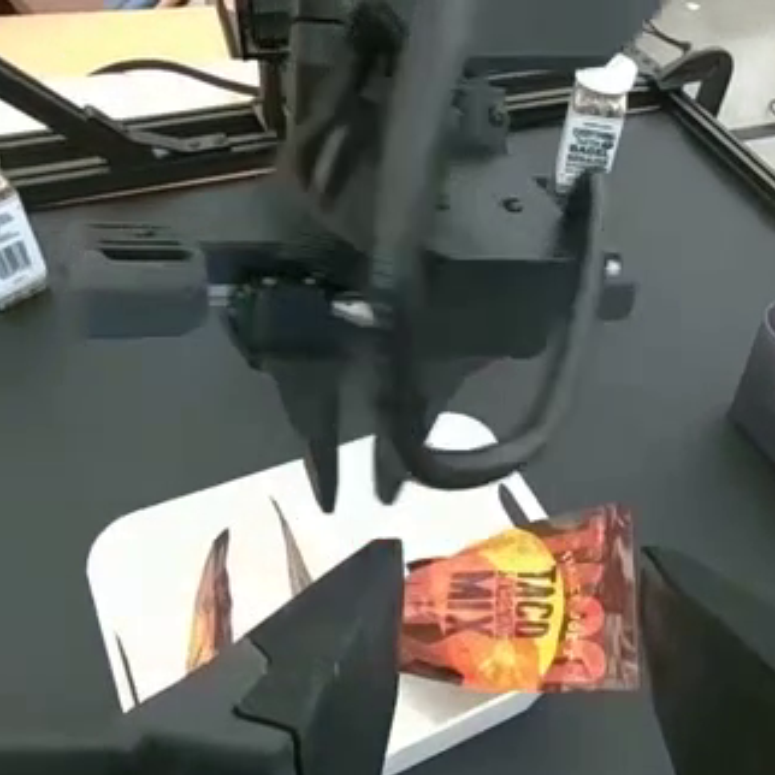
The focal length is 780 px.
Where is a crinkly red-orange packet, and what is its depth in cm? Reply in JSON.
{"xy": [523, 605], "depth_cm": 34.8}
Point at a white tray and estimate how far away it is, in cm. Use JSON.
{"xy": [148, 554], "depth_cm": 34.1}
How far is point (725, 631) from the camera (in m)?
0.08
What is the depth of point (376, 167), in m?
0.21
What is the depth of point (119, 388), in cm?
49.1
